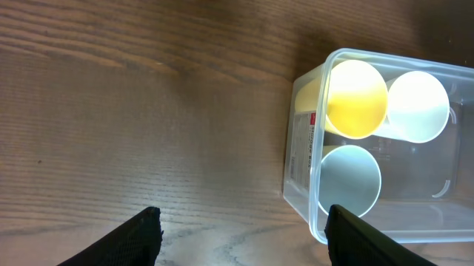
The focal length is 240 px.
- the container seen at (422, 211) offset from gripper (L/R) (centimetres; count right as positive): 27.8
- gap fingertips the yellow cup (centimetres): 22.9
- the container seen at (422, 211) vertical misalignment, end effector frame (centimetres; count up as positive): -19.1
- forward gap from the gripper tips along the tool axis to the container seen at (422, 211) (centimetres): 20.8
